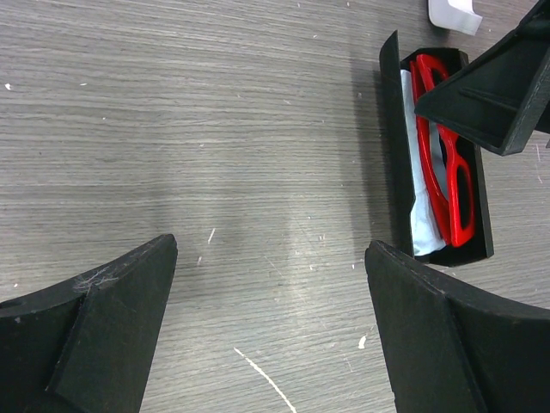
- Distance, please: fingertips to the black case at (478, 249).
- ~18.7 cm.
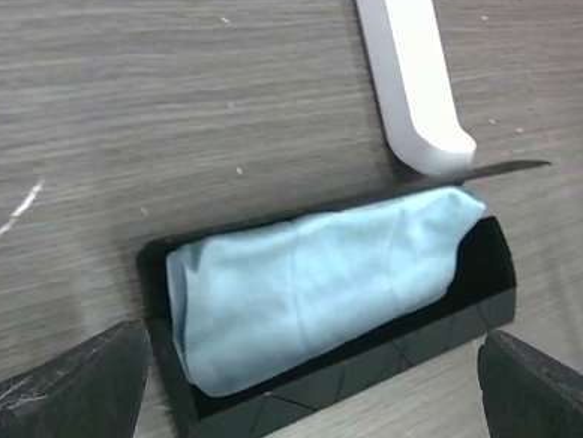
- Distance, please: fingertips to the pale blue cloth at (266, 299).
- ~8.1 cm.
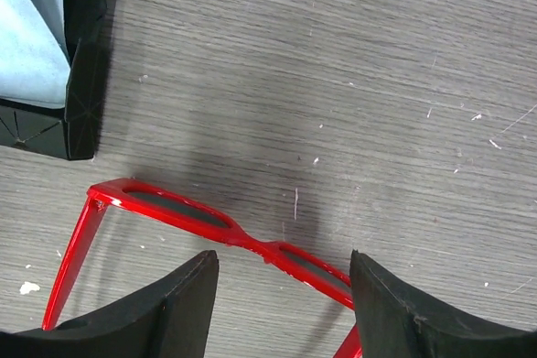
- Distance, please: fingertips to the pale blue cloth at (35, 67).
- ~13.5 cm.
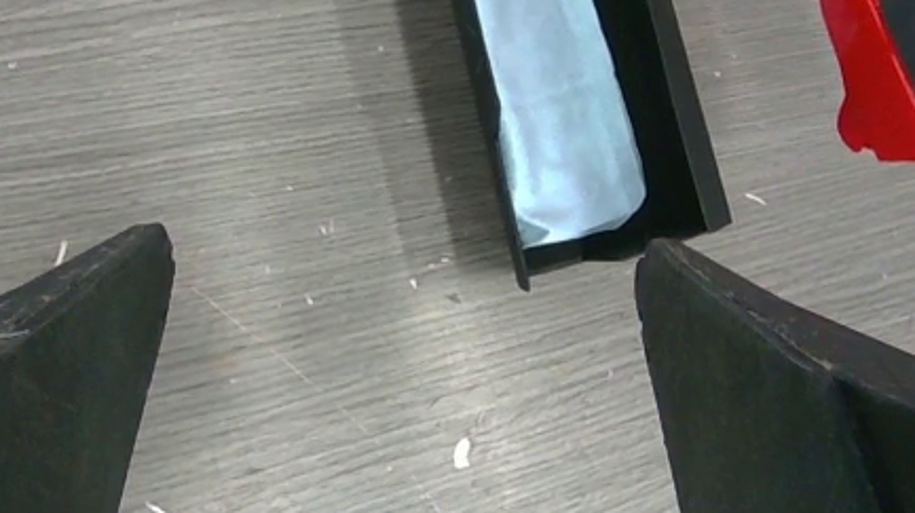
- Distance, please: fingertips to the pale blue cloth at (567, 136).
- ~14.0 cm.
